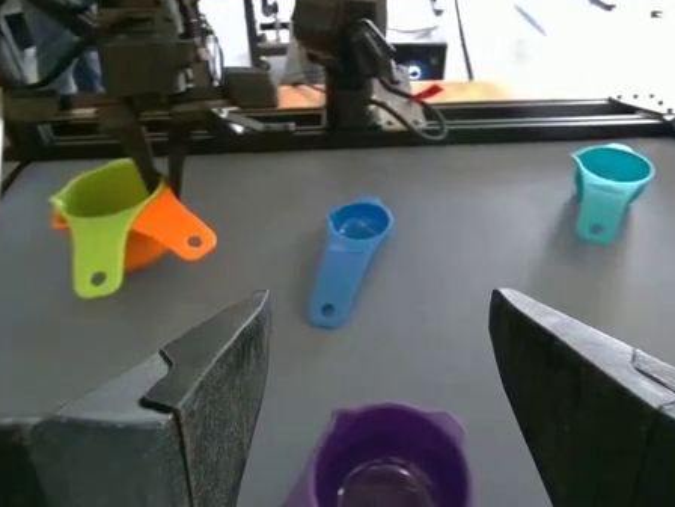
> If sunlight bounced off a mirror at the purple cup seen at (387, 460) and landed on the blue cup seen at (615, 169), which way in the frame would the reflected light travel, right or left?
right
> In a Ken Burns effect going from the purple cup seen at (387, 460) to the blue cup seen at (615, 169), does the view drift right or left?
right
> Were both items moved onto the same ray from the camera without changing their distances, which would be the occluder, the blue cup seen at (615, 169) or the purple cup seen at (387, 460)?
the purple cup
